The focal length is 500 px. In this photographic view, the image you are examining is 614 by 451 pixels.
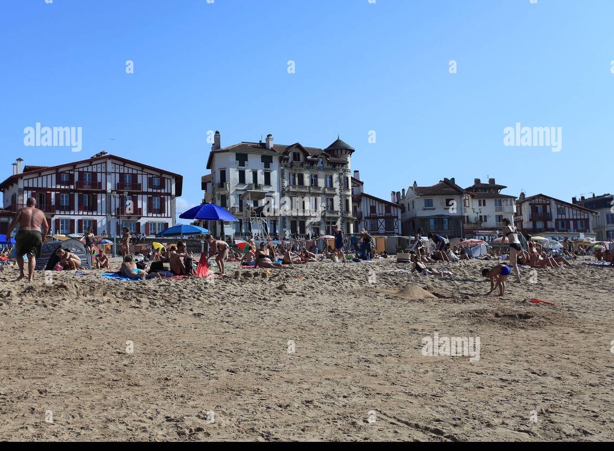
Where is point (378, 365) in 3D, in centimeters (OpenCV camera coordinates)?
(78, 152, 545)

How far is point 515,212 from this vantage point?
7689cm

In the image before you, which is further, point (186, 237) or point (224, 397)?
point (186, 237)

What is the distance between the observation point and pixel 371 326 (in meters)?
8.05

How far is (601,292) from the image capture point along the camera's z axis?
13109mm

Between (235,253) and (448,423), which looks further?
(235,253)

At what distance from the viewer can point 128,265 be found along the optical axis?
505 inches

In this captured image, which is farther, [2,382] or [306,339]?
[306,339]

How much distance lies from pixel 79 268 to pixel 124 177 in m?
38.5

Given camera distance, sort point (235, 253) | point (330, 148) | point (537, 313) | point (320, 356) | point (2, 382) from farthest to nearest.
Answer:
point (330, 148) → point (235, 253) → point (537, 313) → point (320, 356) → point (2, 382)

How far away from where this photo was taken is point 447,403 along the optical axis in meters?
4.09

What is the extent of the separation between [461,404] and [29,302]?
735 cm

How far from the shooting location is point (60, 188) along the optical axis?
48.6m

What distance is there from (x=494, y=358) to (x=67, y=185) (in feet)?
166

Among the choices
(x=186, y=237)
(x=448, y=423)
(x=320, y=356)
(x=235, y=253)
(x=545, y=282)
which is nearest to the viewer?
(x=448, y=423)

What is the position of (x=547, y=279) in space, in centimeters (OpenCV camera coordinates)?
(755, 169, 1606)

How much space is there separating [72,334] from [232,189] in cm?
4780

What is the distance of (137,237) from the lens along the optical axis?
4536cm

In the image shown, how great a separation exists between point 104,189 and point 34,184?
249 inches

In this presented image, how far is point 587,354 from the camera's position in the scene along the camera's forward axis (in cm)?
602

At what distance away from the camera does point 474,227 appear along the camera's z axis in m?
69.5

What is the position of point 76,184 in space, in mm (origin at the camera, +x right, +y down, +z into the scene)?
(-22777, -4023, 49240)

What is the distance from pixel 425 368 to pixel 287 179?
52.4 m
